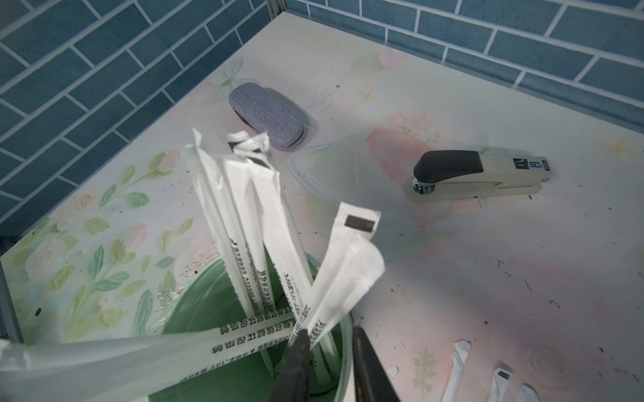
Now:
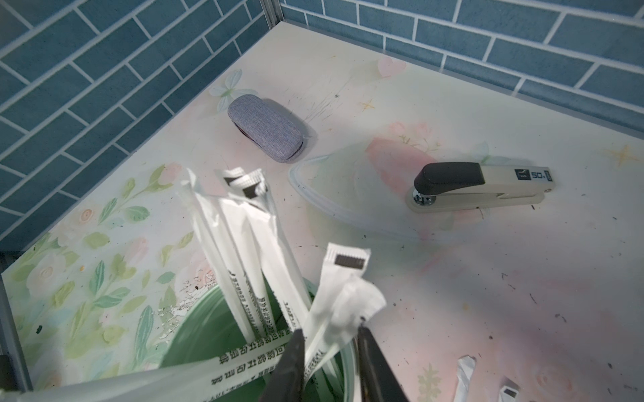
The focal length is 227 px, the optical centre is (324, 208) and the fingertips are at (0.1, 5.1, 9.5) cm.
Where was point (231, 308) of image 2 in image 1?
[232, 280]
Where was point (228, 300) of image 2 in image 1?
[229, 271]
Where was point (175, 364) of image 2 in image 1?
[176, 333]
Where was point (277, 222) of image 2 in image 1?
[280, 183]
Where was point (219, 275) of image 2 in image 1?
[221, 244]
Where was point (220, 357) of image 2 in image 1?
[221, 328]
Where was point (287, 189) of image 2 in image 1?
[287, 177]
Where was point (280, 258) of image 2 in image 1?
[283, 219]
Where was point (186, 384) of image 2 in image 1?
[187, 350]
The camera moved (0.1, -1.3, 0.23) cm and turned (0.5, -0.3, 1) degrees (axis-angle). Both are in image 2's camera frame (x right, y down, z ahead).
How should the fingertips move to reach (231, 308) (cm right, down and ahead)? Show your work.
Same point in image 1: (232, 280)
Lens distortion: small, but non-square pixels can throw off triangulation
Estimated depth ~ 13.8 cm
Right of the camera ~ -5.7 cm
Down from the camera ~ 5.7 cm
From the fingertips = (right, down, depth) - fingertips = (-5.7, 5.7, 13.8) - (0.1, 5.1, 9.5) = (-5.8, 0.6, 4.3) cm
If I closed now, would that point be between the fingertips? no
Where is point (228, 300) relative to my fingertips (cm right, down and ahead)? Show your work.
Same point in image 1: (229, 271)
Lens distortion: small
With the camera's turn undone = (229, 271) rotated by (-0.5, 0.3, -1) degrees = (231, 275)
Disparity in y = 275 - 300 = -25 px
Pixels from centre = 275 - 208 = 67 px
Depth = (focal length * move down - pixels from centre * move ahead) / disparity = (227 * (-1.3) - 67 * 0.23) / (-25) = (-295.1 - 15.41) / (-25) = -310.51 / (-25) = 12.4 cm
Right of the camera ~ -5.3 cm
Down from the camera ~ 4.7 cm
From the fingertips = (right, down, depth) - fingertips = (-5.3, 4.7, 12.4) - (0.1, 5.1, 9.5) = (-5.4, -0.4, 2.9) cm
If I closed now, would that point be between the fingertips? no
